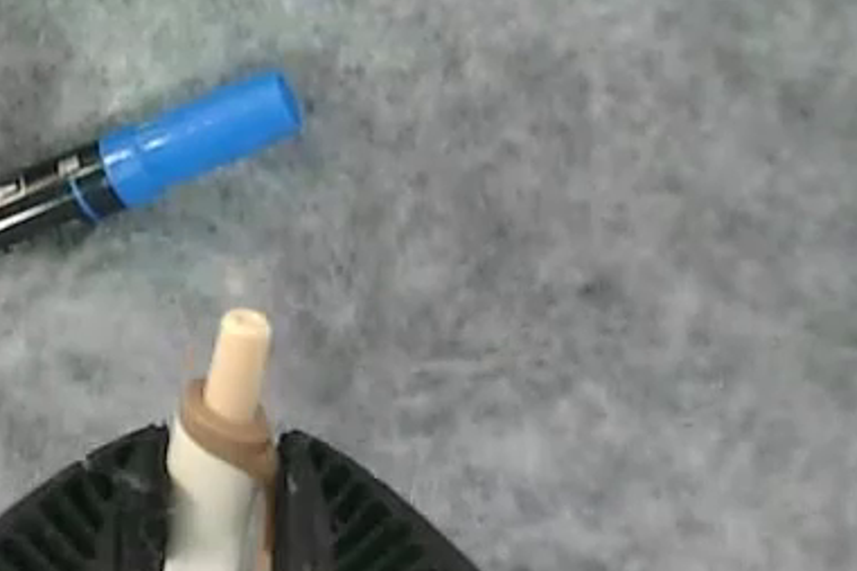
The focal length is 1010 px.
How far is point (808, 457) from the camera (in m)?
0.160
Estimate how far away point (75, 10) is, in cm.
14.2
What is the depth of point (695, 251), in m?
0.149
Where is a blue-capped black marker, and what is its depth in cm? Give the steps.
Position in the image: (113, 174)
Endpoints: (80, 146), (107, 215)
Size in pixels = sqrt((107 - 80)**2 + (215 - 146)**2) = 74 px
Real size ~ 1.0 cm
Depth = focal length * real size / size in pixels = 1010 * 1.0 / 74 = 13.6 cm
